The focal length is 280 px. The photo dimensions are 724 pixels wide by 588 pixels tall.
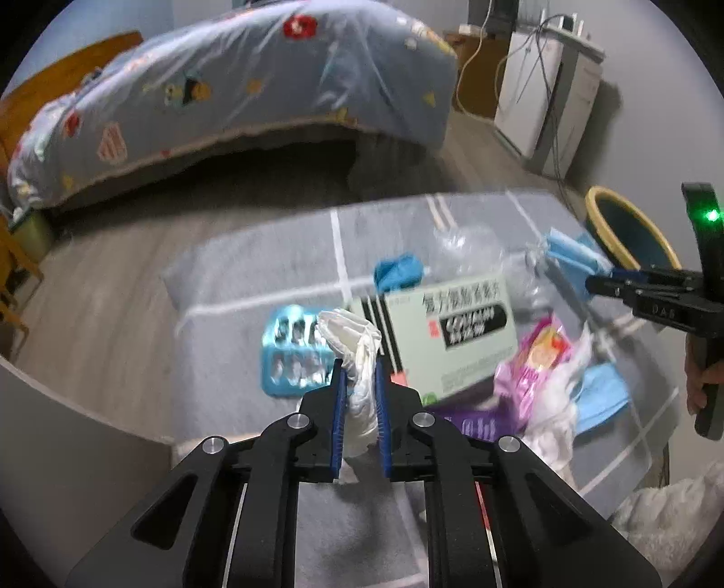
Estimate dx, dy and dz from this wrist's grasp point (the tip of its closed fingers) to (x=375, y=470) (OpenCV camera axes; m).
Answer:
(0.009, 0.080, 0.030)

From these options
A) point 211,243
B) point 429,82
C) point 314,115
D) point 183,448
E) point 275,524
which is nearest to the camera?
point 275,524

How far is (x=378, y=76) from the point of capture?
441 millimetres

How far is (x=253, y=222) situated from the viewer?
25.21 inches

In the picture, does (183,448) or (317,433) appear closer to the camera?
(317,433)

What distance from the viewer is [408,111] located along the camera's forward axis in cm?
50.2

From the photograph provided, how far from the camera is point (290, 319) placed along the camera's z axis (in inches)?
8.48

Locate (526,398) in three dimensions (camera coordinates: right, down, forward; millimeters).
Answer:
(121, 74, 171)

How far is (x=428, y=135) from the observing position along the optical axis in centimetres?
55.5

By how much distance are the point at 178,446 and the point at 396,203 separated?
12.95 inches

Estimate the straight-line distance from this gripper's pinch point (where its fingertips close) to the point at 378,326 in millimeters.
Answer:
35

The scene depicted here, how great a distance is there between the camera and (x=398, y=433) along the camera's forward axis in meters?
0.071

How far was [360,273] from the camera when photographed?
25.5 cm

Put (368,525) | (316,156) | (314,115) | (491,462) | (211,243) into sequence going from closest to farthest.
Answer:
1. (491,462)
2. (368,525)
3. (211,243)
4. (314,115)
5. (316,156)

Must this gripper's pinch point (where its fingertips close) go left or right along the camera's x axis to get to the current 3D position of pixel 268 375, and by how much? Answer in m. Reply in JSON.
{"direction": "left", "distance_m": 0.069}

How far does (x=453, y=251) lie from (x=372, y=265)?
3.19 inches

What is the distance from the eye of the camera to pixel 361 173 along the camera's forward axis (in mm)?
670

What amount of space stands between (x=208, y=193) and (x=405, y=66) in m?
0.660

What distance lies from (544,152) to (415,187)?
602mm

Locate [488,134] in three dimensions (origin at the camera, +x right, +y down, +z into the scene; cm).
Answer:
(59.8, -78.3, 106.1)

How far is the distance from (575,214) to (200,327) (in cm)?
107.2

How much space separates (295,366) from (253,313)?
6.7 centimetres

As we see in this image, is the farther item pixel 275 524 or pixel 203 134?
pixel 203 134

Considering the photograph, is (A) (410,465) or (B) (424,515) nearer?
(A) (410,465)

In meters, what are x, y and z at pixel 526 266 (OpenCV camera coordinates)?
(0.178, -0.036, 0.265)

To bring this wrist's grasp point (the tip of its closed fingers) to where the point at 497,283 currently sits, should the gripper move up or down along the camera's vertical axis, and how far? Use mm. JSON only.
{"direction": "up", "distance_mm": 47}

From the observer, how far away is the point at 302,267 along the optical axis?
0.256 metres
